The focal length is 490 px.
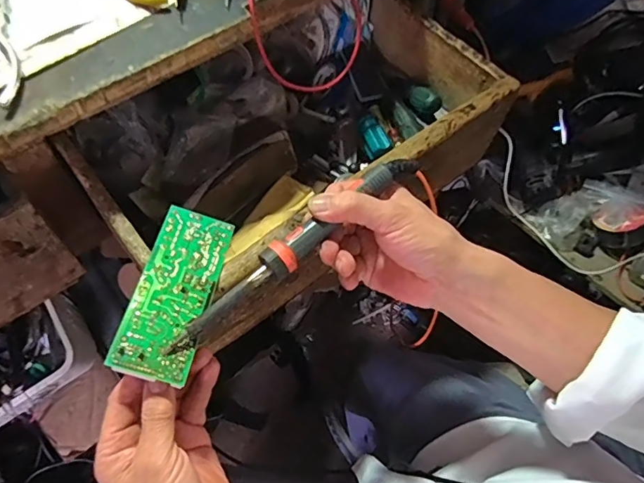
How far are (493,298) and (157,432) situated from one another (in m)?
0.258

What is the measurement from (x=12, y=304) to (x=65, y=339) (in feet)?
1.062

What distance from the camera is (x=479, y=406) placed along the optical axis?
0.550 m

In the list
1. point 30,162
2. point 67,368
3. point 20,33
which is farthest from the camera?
point 67,368

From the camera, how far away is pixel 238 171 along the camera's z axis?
1.637ft

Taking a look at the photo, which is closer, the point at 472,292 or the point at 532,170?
the point at 472,292

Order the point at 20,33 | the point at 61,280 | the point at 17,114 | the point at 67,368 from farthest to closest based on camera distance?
1. the point at 67,368
2. the point at 61,280
3. the point at 20,33
4. the point at 17,114

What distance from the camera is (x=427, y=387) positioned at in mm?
594

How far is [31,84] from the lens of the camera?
36.0 centimetres

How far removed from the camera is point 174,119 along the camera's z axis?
1.740ft

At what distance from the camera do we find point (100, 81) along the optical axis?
0.362 m

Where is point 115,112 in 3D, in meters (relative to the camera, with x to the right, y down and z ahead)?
(-0.204, -0.127, 0.477)

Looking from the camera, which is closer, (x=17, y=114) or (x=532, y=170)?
(x=17, y=114)

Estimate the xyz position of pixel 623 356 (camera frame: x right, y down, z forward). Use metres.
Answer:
(0.208, 0.081, 0.355)

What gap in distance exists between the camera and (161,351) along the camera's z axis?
1.096 feet

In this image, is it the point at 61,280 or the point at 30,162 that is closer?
the point at 30,162

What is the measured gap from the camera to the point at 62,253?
17.87 inches

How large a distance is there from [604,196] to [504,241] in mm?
261

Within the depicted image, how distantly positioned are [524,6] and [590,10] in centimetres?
9.3

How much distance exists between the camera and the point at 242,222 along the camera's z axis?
50.6 centimetres

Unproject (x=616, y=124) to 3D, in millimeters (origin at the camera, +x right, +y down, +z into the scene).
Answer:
(442, -176, 790)

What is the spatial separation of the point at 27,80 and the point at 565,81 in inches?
31.38

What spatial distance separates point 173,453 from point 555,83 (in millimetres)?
820
